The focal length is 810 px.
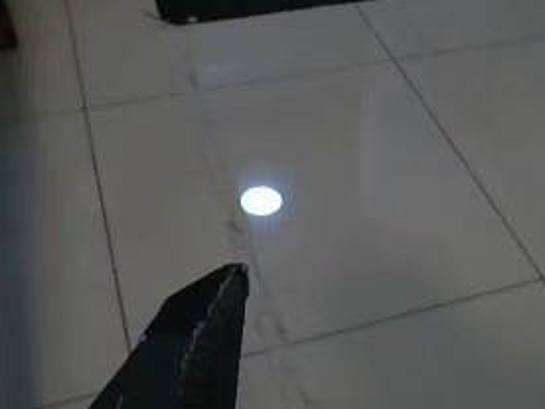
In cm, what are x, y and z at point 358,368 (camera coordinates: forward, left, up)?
(95.5, -10.4, -19.5)

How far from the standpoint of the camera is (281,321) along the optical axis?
1.009 meters

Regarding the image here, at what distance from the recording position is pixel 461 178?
119.8 centimetres

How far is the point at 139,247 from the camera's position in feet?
3.621

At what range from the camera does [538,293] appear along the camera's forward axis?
1.034 meters

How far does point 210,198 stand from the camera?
3.844 ft

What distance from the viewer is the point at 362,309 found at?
1.020m

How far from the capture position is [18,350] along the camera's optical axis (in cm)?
98.5

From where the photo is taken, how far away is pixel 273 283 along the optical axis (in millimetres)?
1053

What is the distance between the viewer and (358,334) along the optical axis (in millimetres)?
991

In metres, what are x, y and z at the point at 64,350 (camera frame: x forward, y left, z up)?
(0.984, 0.244, -0.173)
